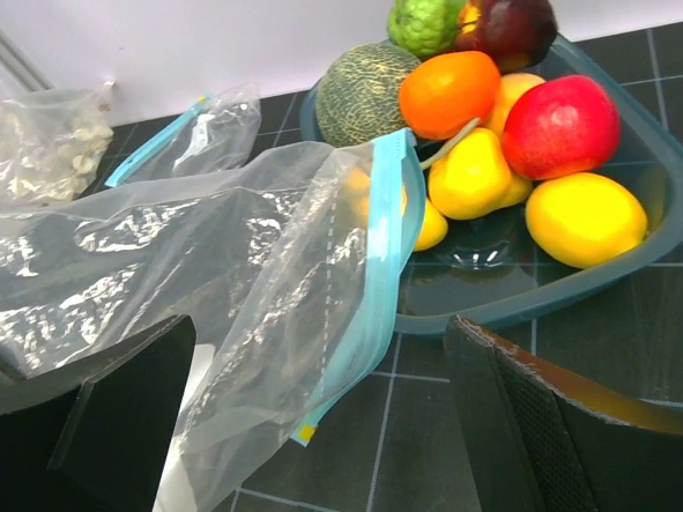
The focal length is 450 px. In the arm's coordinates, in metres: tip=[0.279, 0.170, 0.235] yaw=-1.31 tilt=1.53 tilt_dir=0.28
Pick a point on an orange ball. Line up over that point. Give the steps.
Orange ball: at (451, 91)
Going straight down, the gripper lands at: (440, 482)
Error right in the image ≈ 0.069 m
Error up in the image ≈ 0.249 m
Image right, in the arm's axes = (cos(yaw), sin(yaw)) = (cos(-1.31), sin(-1.31)) = (0.258, -0.966)
Image up, in the arm's axes = (-sin(yaw), cos(yaw)) = (0.966, 0.258)
Move = error right · image right + error up · image up = 0.069 · (0.258, -0.966) + 0.249 · (0.966, 0.258) = (0.258, -0.002) m
New position = tip + move = (0.279, 0.170) + (0.258, -0.002) = (0.537, 0.168) m
Distance to move = √(0.258² + (-0.002)²) = 0.258 m
Lined up before the move (within 0.02 m)? 0.258 ≥ 0.02, so no
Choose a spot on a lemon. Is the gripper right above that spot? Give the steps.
Lemon: at (584, 219)
Going straight down, the gripper lands at: (440, 482)
Error right in the image ≈ 0.135 m
Error up in the image ≈ 0.147 m
Image right, in the arm's axes = (cos(yaw), sin(yaw)) = (cos(-1.31), sin(-1.31)) = (0.258, -0.966)
Image up, in the arm's axes = (-sin(yaw), cos(yaw)) = (0.966, 0.258)
Move = error right · image right + error up · image up = 0.135 · (0.258, -0.966) + 0.147 · (0.966, 0.258) = (0.177, -0.092) m
New position = tip + move = (0.279, 0.170) + (0.177, -0.092) = (0.456, 0.078) m
Distance to move = √(0.177² + (-0.092)²) = 0.199 m
Lined up (within 0.02 m)? 0.199 ≥ 0.02, so no
